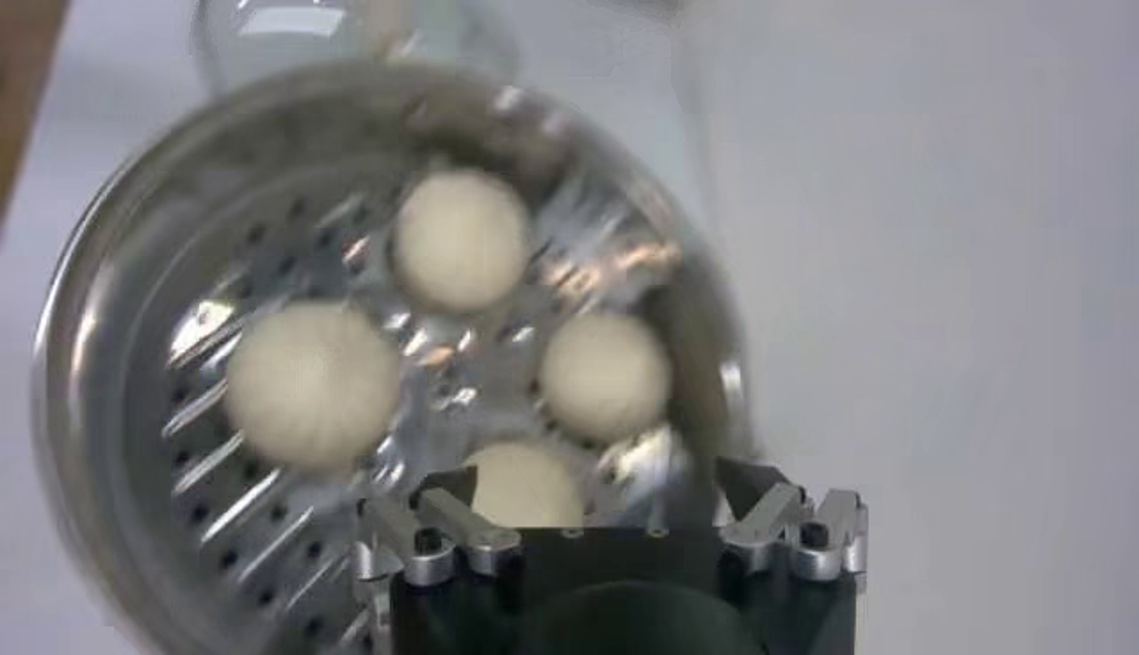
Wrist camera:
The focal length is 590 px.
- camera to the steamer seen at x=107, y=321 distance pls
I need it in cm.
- 22.9 centimetres
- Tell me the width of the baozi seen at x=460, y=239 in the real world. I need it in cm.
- 7.2 centimetres
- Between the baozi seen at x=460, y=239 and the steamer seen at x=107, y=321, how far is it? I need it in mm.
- 152 millimetres
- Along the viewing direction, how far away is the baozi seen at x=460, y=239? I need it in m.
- 0.302 metres
